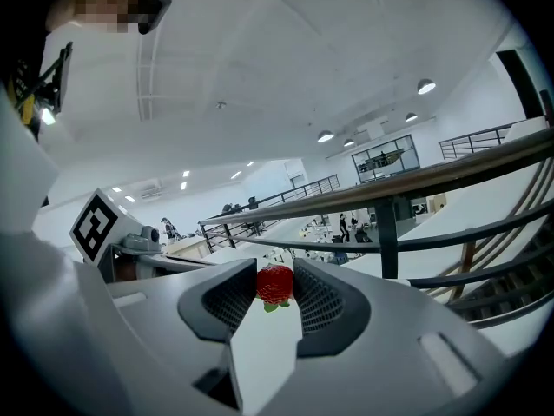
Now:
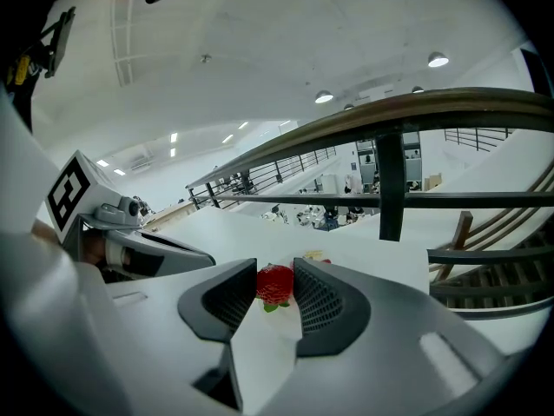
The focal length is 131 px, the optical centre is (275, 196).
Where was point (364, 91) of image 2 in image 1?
[361, 125]
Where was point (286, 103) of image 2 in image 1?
[291, 144]
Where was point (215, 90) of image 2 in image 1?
[228, 133]
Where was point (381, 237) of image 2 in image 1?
[383, 273]
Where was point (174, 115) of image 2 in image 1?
[189, 153]
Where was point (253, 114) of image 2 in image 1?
[260, 155]
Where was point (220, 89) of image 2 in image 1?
[231, 132]
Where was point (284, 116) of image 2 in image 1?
[288, 155]
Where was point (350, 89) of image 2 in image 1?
[348, 124]
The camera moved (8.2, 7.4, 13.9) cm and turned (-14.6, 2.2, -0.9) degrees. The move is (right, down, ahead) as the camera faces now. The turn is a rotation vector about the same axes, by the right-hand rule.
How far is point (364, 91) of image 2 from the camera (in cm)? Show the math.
Same point in image 1: (361, 125)
Lens distortion: too large to triangulate
Depth ~ 377.3 cm
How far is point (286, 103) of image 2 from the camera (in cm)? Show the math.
Same point in image 1: (291, 144)
Lens distortion: too large to triangulate
Depth ~ 374.4 cm
